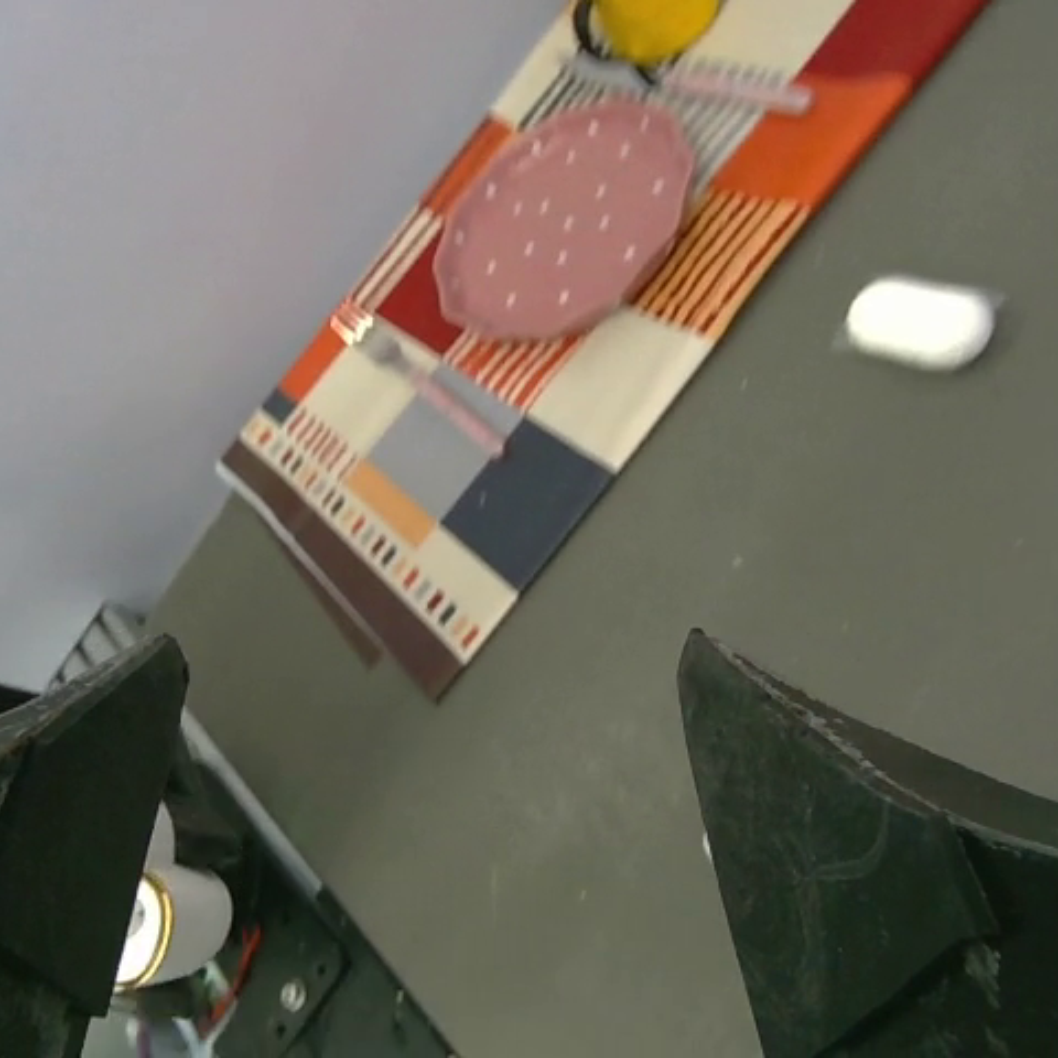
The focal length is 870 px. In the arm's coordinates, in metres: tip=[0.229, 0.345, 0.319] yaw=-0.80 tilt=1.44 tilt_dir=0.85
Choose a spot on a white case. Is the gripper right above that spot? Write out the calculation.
White case: pixel (918, 322)
Where the gripper would land: (821, 892)
Error right in the image: about 0.107 m
Error up in the image: about 0.246 m
Image right, in the arm's axes = (cos(yaw), sin(yaw)) = (cos(-0.80), sin(-0.80)) = (0.697, -0.717)
Image up, in the arm's axes = (-sin(yaw), cos(yaw)) = (0.717, 0.697)
Move = error right * image right + error up * image up = 0.107 * (0.697, -0.717) + 0.246 * (0.717, 0.697) = (0.251, 0.095) m
New position = tip + move = (0.229, 0.345) + (0.251, 0.095) = (0.480, 0.440) m
Distance to move = sqrt(0.251^2 + 0.095^2) = 0.268 m
Lined up (within 0.02 m)? 0.268 >= 0.02, so no
